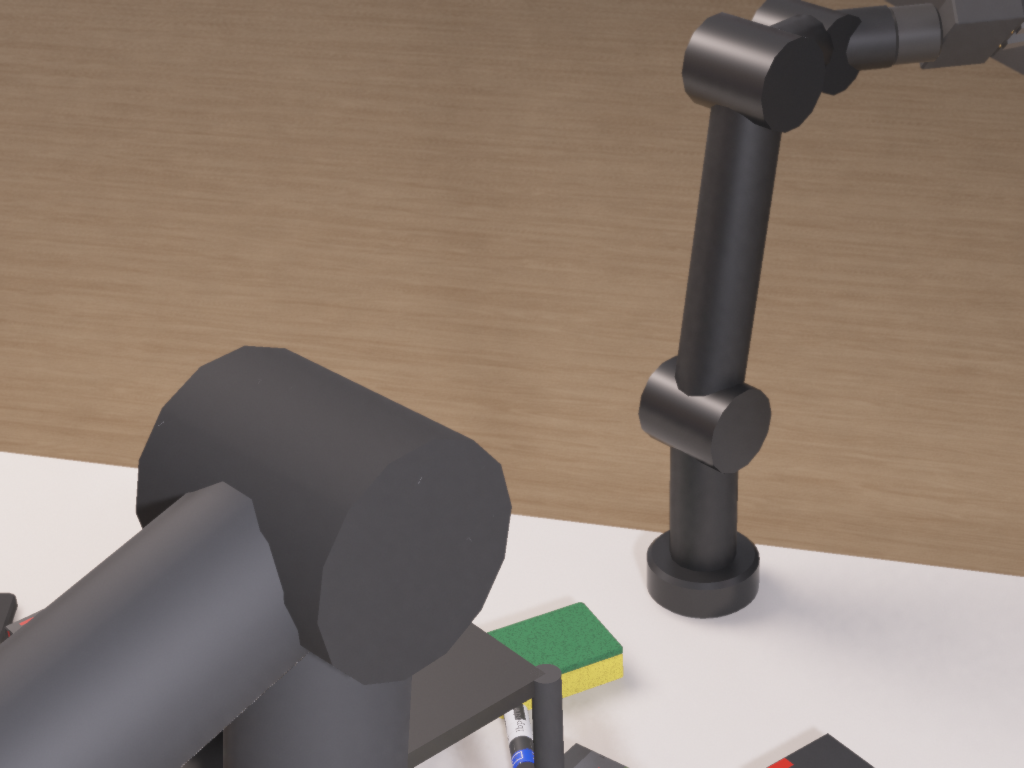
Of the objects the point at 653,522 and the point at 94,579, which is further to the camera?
the point at 653,522

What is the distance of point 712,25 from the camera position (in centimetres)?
141.5

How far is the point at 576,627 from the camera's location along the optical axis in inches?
59.97

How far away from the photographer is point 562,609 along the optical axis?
5.064 ft

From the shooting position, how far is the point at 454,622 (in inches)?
29.62

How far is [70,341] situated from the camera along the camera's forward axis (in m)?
3.75

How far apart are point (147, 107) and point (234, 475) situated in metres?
4.15

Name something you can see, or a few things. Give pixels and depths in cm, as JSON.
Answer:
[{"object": "battery", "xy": [520, 737], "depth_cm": 143.3}]

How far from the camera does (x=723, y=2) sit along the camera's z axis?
5.21 m

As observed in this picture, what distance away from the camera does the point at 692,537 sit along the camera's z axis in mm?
1556

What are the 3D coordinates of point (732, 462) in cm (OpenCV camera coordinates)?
(16.7, 6.0, 150.9)

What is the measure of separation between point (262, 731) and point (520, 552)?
0.91 meters

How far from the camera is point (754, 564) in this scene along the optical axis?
157.9 centimetres

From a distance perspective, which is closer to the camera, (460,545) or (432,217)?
(460,545)

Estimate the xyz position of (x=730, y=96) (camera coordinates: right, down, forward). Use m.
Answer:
(0.154, -0.202, 1.399)

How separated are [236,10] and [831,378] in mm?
2413

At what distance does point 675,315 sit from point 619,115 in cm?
97.4
